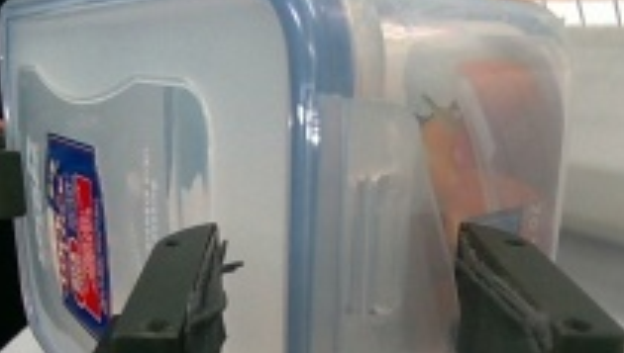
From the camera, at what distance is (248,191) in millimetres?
96

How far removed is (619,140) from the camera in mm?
341

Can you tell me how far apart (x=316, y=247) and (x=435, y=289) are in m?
0.025

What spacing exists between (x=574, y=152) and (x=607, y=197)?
0.039m

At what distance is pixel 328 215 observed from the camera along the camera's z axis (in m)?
0.082

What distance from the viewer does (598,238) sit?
31.8cm

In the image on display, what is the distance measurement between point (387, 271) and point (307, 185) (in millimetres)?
18

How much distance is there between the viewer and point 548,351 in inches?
2.83

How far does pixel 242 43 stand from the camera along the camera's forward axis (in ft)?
0.309

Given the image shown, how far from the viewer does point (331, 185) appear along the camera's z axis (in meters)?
0.081

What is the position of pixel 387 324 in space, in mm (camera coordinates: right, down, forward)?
(11, 21, 90)

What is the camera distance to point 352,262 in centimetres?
8.5

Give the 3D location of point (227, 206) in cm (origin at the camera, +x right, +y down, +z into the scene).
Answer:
(-1.3, 0.5, 10.2)

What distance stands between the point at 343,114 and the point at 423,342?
0.038 metres

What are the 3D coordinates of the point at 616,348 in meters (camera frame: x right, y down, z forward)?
(0.033, 0.019, 0.070)

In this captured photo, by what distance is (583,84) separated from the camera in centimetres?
38.6
